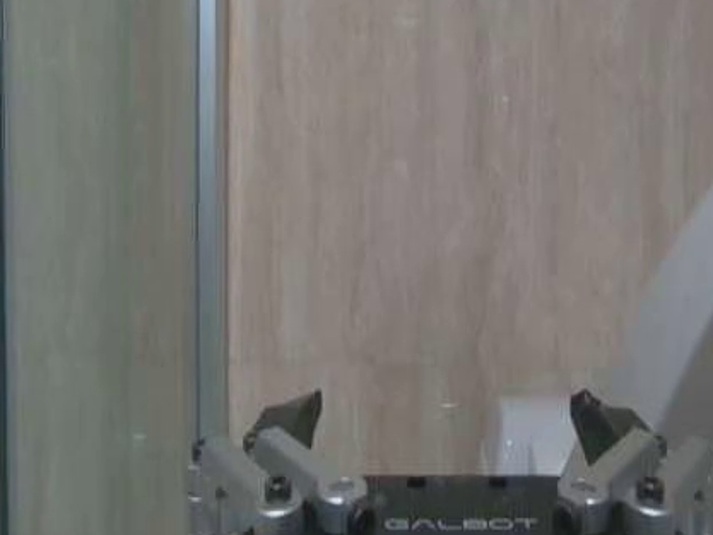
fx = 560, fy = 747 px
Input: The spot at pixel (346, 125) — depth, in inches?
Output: ~30 in
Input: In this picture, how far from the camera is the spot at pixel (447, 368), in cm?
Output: ~74 cm
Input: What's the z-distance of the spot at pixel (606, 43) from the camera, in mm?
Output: ~715 mm
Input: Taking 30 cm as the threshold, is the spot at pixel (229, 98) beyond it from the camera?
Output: yes
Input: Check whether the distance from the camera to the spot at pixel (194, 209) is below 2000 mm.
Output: yes
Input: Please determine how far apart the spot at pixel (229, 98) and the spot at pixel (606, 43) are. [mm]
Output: ~513 mm
